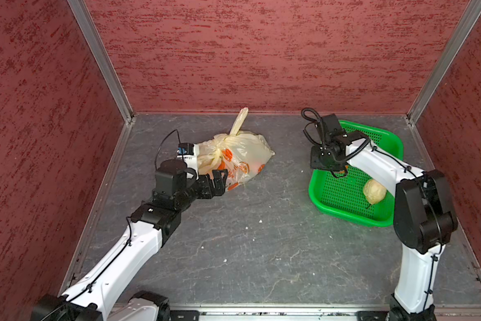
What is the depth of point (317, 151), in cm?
90.7
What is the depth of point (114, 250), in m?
0.51
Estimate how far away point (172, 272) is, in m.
0.84
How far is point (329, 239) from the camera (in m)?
0.91
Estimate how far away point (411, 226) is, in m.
0.54
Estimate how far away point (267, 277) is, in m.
0.84
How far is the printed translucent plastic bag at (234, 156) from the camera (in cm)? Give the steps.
Physical span ≈ 18.2 cm
Edges: (217, 135), (252, 178)
Apparent span = √((252 - 217)² + (178 - 135)²) = 55 px
Focal length ≈ 300 px
Depth = focal length × physical span / apparent span = 300 × 18.2 / 55 = 99.3 cm
